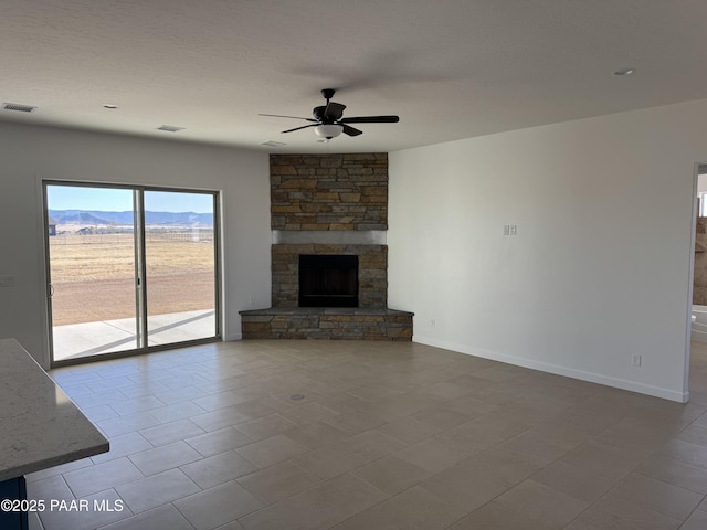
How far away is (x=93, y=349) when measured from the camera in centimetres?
576

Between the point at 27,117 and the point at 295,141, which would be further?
the point at 295,141

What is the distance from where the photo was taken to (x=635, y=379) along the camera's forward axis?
4.64m

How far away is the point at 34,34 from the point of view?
2.79 m

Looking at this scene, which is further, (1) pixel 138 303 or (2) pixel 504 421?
(1) pixel 138 303

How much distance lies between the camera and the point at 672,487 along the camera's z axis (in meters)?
2.88

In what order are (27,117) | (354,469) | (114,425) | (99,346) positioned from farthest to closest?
1. (99,346)
2. (27,117)
3. (114,425)
4. (354,469)

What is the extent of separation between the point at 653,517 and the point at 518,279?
10.6 feet

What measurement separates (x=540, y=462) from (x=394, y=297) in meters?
4.04

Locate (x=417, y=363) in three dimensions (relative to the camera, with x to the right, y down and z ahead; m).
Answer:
(0.76, 1.18, 5.61)

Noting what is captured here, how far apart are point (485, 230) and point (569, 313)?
141 cm

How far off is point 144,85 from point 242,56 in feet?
3.69

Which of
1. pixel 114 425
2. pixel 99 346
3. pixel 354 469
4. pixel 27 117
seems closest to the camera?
pixel 354 469

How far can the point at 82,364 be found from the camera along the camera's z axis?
5578mm

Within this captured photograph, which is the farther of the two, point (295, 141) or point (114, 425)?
point (295, 141)

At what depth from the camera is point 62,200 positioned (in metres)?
5.51

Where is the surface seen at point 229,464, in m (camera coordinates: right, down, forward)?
(-0.83, 1.33, 3.14)

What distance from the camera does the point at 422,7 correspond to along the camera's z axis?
245 cm

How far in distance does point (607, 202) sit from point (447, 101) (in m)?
1.99

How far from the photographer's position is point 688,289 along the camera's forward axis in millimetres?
4277

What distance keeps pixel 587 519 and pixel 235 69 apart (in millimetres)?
3612

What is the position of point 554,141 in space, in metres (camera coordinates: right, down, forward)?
(2.20, -1.35, 5.14)

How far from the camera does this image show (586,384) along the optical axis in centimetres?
484
